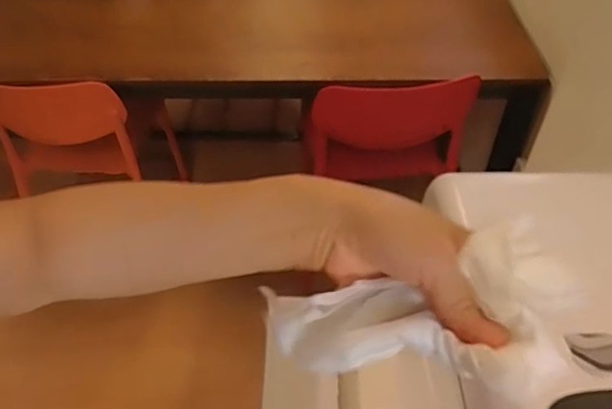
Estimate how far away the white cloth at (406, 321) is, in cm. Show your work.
Opposite edges: (284, 355), (573, 276)
Actual size ≈ 17.4 cm
Size in pixels = sqrt((573 - 284)^2 + (355 - 276)^2) = 300 px
Focal length ≈ 540 px
Depth = focal length * actual size / size in pixels = 540 * 17.4 / 300 = 31.3 cm
